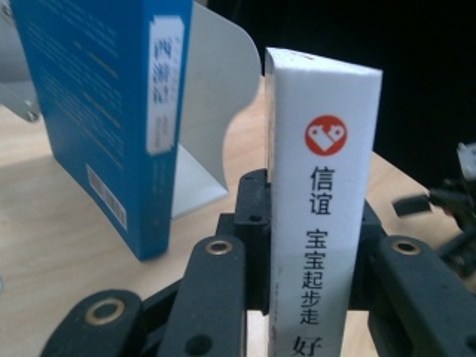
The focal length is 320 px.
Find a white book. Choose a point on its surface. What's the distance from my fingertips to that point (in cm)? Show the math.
Where the fingertips would meet: at (286, 199), depth ≈ 11.4 cm
White book: at (323, 91), depth ≈ 6.0 cm
Forward = object depth - fingertip depth = 6.0 - 11.4 = -5.4 cm
Right of the fingertips ≈ 0.2 cm
Down from the fingertips ≈ -2.4 cm
Straight-line distance = √(forward² + right² + down²) = √((-5.4)² + 0.2² + (-2.4)²) = 5.9 cm
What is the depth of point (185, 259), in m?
0.30
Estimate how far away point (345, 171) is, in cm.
6.6
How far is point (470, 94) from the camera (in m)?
0.83
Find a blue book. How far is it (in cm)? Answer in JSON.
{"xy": [106, 46], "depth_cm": 18.2}
